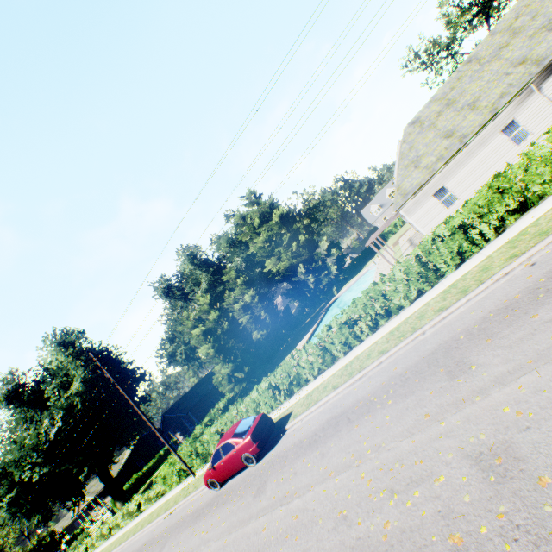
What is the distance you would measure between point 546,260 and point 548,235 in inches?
48.2

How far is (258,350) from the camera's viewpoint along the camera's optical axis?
37000mm

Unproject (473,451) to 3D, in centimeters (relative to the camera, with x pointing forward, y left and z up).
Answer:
(462, -331, -294)

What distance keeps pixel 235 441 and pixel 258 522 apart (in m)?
4.53

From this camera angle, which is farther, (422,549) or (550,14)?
(550,14)

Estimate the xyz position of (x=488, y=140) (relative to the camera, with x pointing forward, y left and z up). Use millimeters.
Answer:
(17562, -13529, 8644)

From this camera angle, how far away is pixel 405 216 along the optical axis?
2020 cm

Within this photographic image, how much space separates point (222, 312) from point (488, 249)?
32.1m

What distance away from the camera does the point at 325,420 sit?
33.5ft

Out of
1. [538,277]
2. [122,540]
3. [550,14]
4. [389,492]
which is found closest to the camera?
[389,492]

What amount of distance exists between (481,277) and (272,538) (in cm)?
986

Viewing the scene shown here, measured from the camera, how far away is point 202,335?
33531 mm

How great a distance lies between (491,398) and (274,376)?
12.4 metres

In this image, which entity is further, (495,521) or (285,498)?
(285,498)

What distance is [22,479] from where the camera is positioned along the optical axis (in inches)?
1227

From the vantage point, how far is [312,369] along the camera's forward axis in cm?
1505

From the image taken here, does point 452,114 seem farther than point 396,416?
Yes

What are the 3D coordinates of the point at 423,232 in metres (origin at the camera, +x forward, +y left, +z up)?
(19.98, -10.71, 3.15)

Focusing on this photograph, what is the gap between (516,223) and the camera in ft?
34.5

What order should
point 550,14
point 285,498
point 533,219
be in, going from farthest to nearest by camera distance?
point 550,14 → point 533,219 → point 285,498

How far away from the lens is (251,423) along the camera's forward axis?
13.2m

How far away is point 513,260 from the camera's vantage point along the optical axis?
845cm

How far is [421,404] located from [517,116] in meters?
19.8
